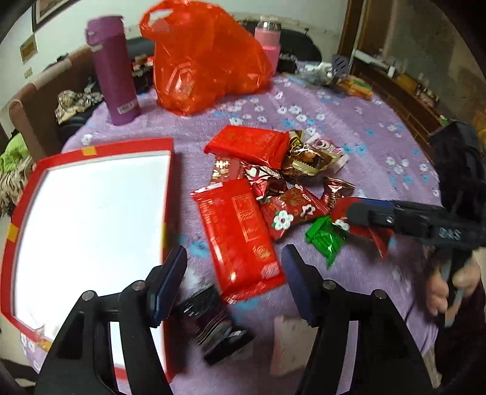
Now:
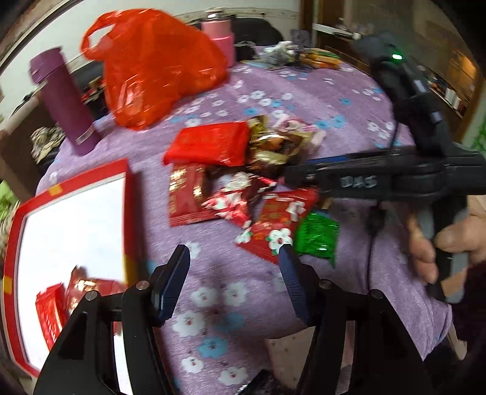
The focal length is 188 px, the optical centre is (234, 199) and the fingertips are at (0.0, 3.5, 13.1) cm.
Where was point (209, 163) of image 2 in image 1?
[250, 161]
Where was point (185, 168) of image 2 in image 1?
[228, 161]
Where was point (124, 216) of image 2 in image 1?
[167, 190]
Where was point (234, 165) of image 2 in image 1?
[272, 167]
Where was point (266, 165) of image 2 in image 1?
[299, 174]
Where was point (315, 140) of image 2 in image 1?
[340, 162]
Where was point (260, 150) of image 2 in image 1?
[295, 160]
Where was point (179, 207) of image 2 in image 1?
[220, 194]
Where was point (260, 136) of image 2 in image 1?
[298, 148]
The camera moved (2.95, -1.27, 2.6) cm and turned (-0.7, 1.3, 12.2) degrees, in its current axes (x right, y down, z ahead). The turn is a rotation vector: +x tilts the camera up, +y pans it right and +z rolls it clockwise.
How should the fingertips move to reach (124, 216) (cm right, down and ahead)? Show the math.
In image 1: (167, 190)
Lens distortion: too large to triangulate
Depth ≈ 15.0 cm
Right of the camera ≈ -9.9 cm
Down from the camera ≈ 1.5 cm
From the fingertips = (right, down, depth) − fingertips = (-9.9, 1.5, 15.0) − (0.0, 3.5, 13.1) = (-9.9, -2.0, 1.9) cm
Is that point where the fingertips would close? no
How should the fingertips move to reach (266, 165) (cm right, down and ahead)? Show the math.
In image 1: (299, 174)
Lens distortion: too large to triangulate
Depth ≈ 18.1 cm
Right of the camera = (x − centre x) × depth ÷ focal length = (266 − 234) × 18.1 ÷ 188 = 3.1 cm
Down from the camera = (y − centre y) × depth ÷ focal length = (165 − 199) × 18.1 ÷ 188 = -3.3 cm
From the fingertips = (right, down, depth) − fingertips = (3.1, -3.3, 18.1) − (0.0, 3.5, 13.1) = (3.1, -6.8, 5.0) cm
Is that point where the fingertips would close? no
